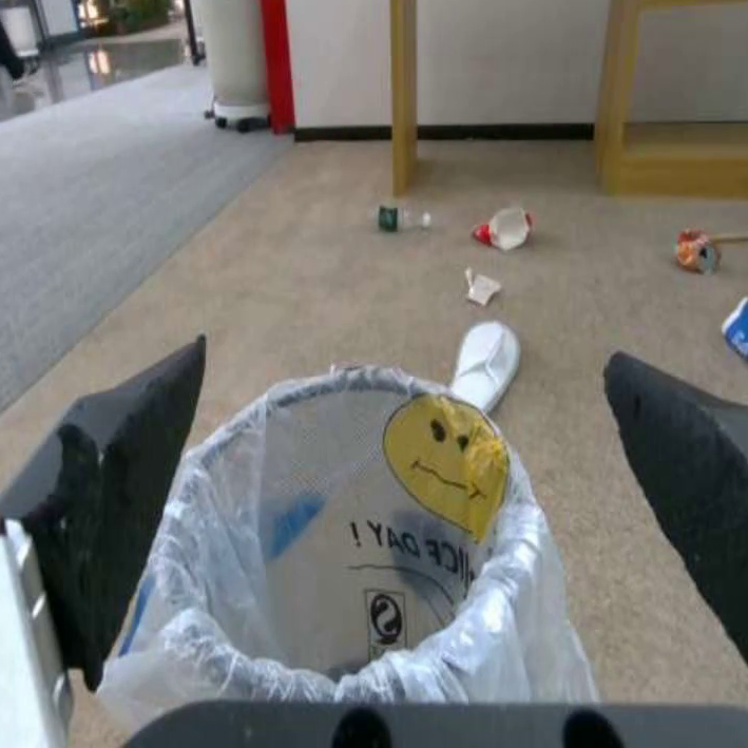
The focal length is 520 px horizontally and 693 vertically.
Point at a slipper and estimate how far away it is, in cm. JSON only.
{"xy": [488, 353], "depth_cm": 89.4}
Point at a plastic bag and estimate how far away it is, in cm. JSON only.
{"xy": [355, 549], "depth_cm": 48.3}
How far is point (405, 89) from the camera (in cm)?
161.6
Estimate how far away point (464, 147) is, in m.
2.01
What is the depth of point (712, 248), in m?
1.12
